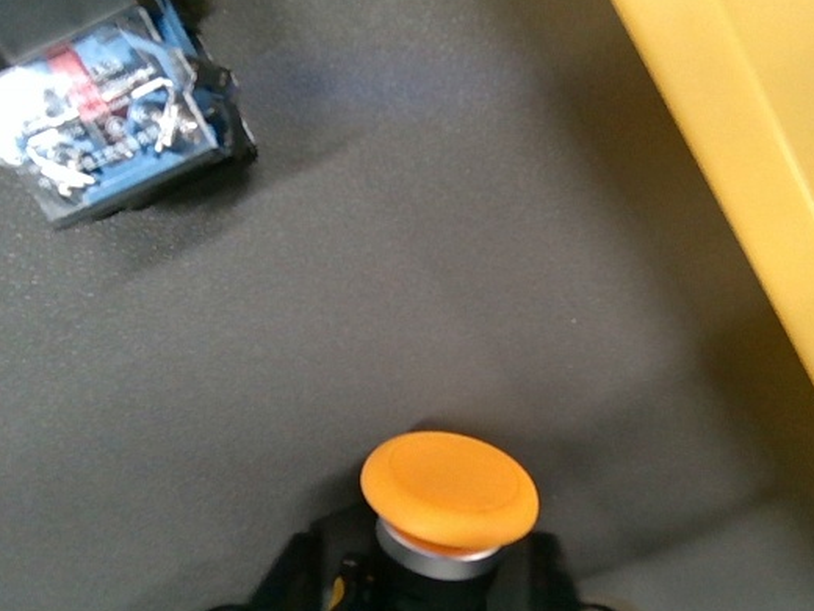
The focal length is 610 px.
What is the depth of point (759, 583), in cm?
16.7
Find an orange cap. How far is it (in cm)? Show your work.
Pixel: (450, 489)
Edges: (363, 486), (536, 496)
Size in the image = sqrt((536 - 363)^2 + (496 - 486)^2) = 173 px
True size ≈ 3.7 cm
Distance from the camera = focal length * true size / size in the image = 610 * 3.7 / 173 = 13.0 cm
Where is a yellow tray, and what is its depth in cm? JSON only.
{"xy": [803, 88], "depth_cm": 12.8}
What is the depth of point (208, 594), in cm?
16.0
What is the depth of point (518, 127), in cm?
13.0
